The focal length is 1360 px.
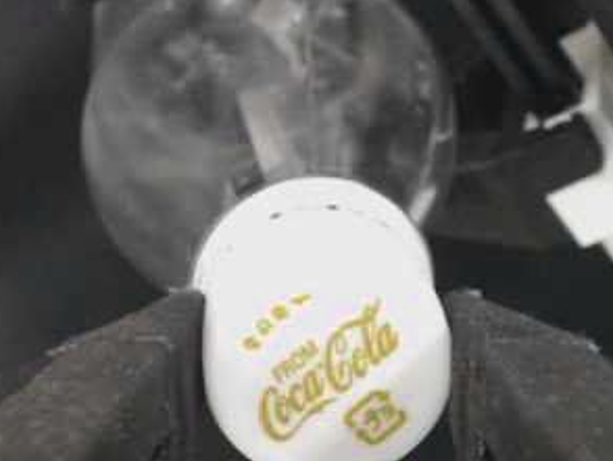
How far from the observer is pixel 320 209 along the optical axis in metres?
0.159

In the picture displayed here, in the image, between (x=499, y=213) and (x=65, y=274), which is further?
(x=65, y=274)

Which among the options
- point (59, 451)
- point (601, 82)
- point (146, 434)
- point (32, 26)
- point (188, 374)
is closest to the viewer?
point (59, 451)

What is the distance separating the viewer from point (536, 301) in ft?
1.278

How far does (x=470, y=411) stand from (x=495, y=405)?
1.4 centimetres

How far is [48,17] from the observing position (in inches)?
13.38

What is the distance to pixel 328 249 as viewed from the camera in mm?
151

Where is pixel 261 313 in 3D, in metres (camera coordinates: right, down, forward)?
(-0.005, 0.009, 0.152)

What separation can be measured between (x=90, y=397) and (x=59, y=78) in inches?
9.62

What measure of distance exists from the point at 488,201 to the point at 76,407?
19.0cm

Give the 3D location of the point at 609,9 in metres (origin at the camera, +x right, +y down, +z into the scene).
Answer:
(0.045, -0.033, 0.204)

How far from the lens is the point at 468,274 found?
38.3cm

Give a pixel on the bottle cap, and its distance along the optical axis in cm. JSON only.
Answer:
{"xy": [326, 351], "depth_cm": 15.4}

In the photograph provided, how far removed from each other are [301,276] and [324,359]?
0.035 feet

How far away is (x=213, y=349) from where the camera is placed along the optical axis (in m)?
0.154

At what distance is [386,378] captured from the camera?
155 millimetres

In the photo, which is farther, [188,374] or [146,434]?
[188,374]

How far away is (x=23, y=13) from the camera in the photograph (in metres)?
0.339
